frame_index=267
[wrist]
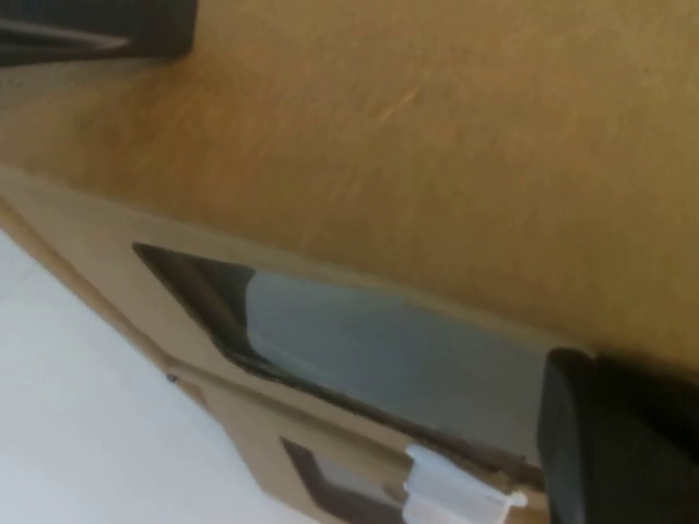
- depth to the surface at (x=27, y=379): 532 mm
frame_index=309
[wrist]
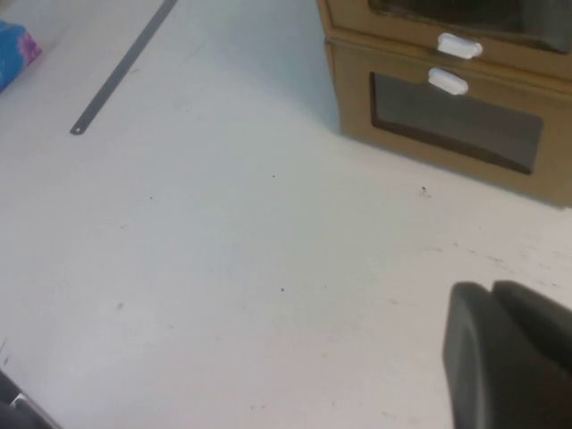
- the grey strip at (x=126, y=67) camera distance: 922 mm
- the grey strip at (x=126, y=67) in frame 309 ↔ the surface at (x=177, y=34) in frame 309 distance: 105 mm
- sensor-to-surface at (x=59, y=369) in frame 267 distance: 530 mm
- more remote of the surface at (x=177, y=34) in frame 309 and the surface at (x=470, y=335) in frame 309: the surface at (x=177, y=34) in frame 309
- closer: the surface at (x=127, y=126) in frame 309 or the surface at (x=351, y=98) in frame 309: the surface at (x=351, y=98) in frame 309
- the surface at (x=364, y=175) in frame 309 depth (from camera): 652 mm
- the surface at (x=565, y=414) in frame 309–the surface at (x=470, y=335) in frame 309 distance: 31 mm
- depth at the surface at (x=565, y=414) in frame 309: 67 mm
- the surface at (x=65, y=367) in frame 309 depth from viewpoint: 610 mm
